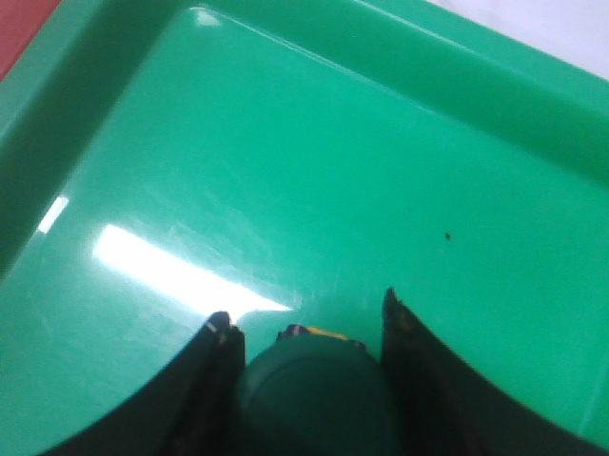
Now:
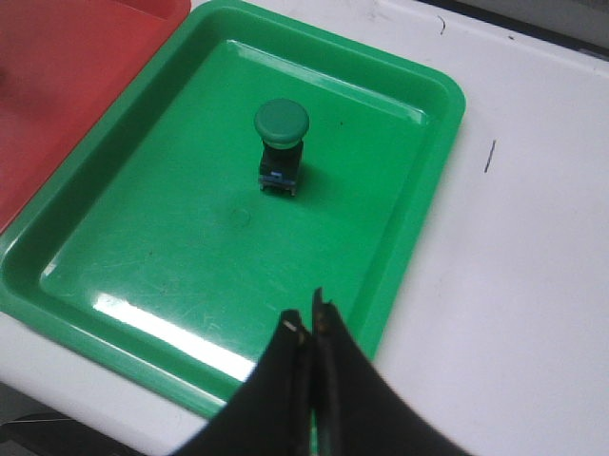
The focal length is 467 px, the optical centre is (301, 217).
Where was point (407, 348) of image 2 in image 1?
out of view
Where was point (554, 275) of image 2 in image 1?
out of view
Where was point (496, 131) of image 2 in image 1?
out of view
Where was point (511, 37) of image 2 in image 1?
out of view
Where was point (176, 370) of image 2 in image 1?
out of view
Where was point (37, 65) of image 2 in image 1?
out of view
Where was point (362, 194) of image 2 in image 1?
hidden
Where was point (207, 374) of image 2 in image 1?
out of view
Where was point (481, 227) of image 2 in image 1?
out of view
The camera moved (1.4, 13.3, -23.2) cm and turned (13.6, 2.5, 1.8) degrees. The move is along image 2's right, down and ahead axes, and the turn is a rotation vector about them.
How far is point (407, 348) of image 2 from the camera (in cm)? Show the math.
In image 1: out of view, so can't triangulate
Depth by eye ≈ 32.6 cm
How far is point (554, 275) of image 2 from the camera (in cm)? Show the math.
In image 1: out of view, so can't triangulate
Depth by eye ≈ 36.0 cm
